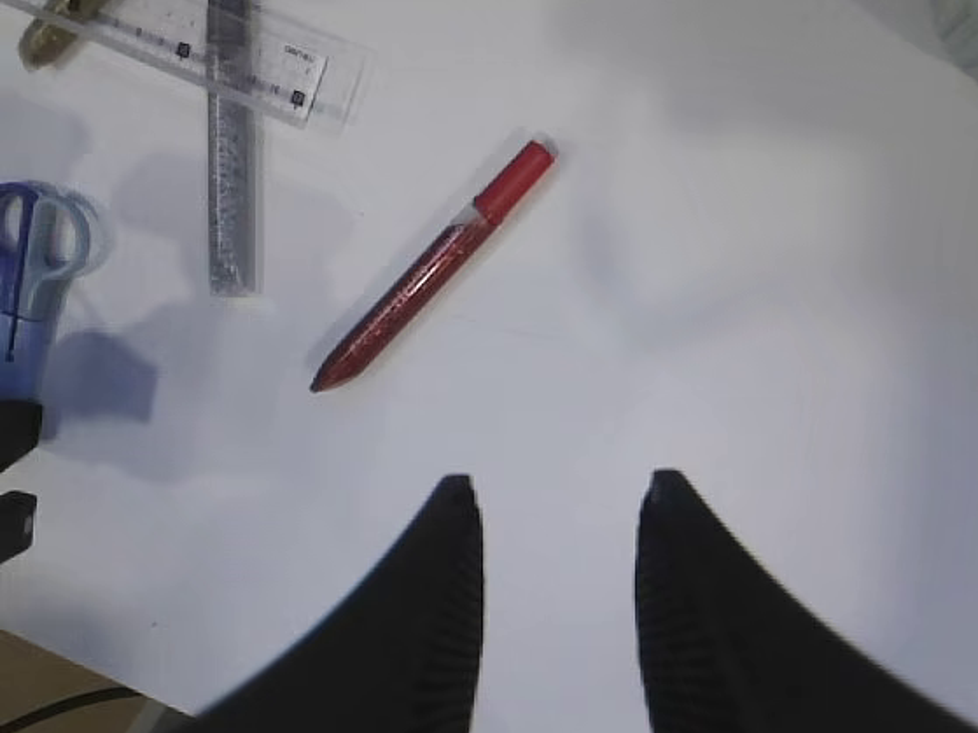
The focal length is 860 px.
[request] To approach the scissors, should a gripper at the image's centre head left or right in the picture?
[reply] left
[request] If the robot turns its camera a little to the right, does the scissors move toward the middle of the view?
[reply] no
